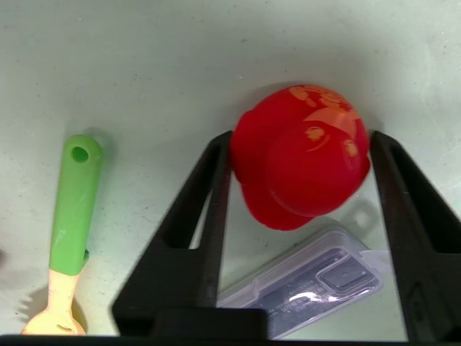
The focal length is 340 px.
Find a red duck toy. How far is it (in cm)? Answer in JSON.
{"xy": [299, 136], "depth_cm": 10.6}
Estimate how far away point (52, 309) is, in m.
0.17
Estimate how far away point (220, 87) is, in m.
0.12
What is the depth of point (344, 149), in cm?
10.7
